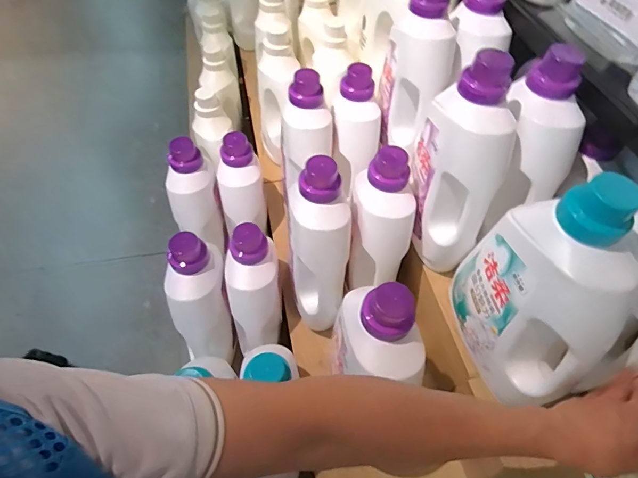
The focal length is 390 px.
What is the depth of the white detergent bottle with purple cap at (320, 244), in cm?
68.8
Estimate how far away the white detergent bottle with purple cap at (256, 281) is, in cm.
72.8
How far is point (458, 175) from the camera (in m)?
0.56
